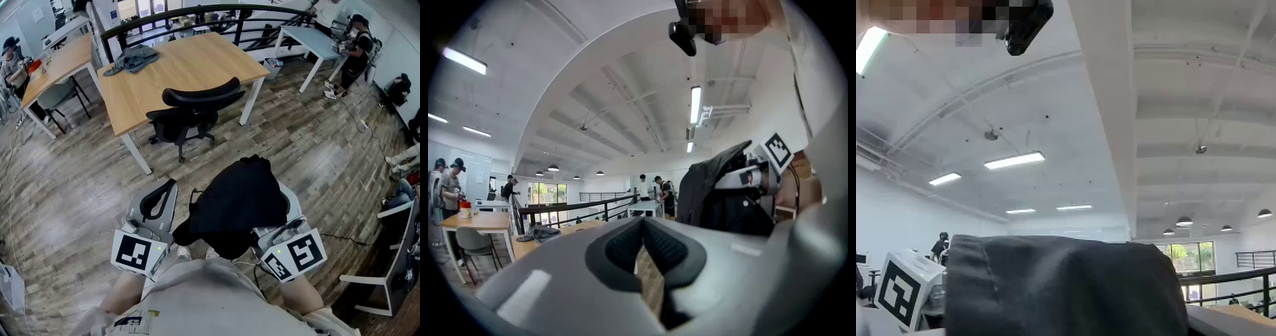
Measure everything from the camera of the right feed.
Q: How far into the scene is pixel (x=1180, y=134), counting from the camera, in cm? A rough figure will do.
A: About 316cm.
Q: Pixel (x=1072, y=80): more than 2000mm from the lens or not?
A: Yes.
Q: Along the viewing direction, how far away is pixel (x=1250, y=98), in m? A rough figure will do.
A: About 1.79m.
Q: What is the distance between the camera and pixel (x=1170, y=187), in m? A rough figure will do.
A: About 5.05m.
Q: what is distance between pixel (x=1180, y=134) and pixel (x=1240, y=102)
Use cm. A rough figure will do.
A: About 139cm.
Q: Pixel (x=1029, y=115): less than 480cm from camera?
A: Yes.
